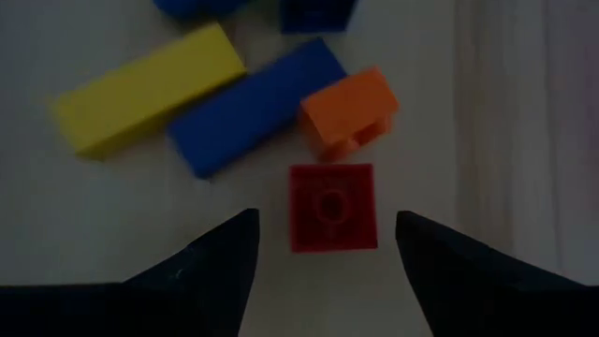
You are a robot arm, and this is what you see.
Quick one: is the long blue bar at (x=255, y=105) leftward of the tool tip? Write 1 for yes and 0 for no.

1

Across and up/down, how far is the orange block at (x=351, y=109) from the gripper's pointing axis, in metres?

right by 0.007 metres, then up by 0.038 metres

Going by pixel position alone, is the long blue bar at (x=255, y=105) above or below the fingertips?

above

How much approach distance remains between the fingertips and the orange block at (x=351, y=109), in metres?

0.014 metres

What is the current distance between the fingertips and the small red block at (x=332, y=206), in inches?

0.2 inches

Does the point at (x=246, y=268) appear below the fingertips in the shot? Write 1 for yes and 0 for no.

1

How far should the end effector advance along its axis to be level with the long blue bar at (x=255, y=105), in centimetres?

2.9 centimetres

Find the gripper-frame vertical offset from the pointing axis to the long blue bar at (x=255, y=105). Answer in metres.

up by 0.037 metres

